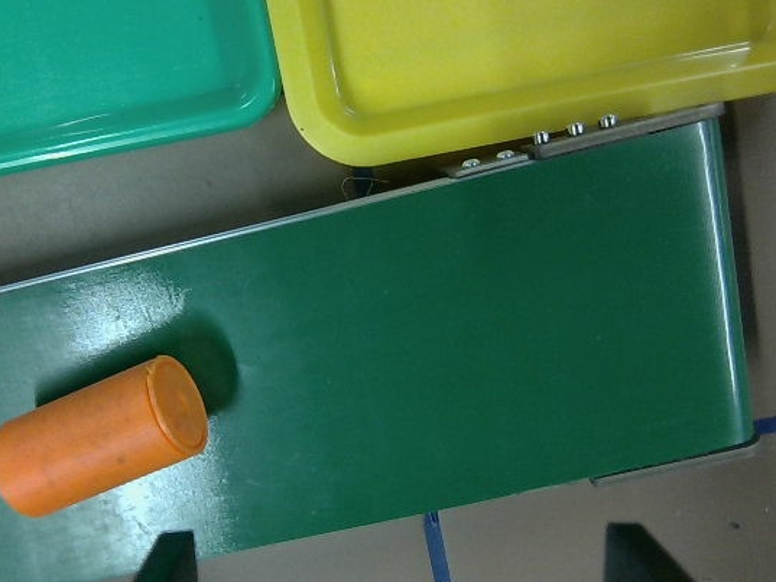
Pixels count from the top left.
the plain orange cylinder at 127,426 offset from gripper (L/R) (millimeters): left 102
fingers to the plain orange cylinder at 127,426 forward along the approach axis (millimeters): 115
